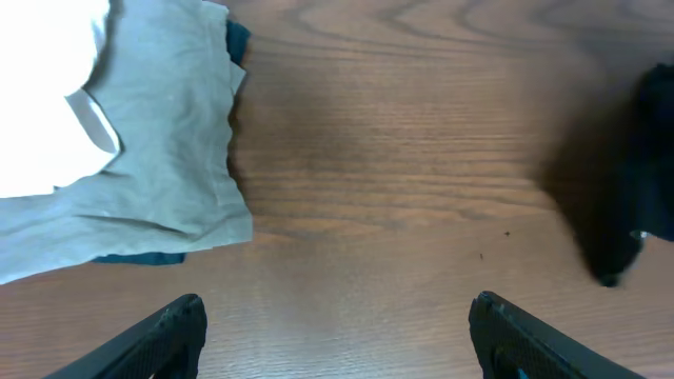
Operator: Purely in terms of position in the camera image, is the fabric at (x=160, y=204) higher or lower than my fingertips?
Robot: Higher.
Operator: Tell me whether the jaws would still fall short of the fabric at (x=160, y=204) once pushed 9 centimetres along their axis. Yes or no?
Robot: Yes.
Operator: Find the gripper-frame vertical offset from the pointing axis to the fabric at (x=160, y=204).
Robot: 0.043 metres down.
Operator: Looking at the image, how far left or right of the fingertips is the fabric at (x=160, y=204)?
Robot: 0.126 metres to the left.
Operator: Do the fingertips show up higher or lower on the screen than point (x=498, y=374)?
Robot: Higher.
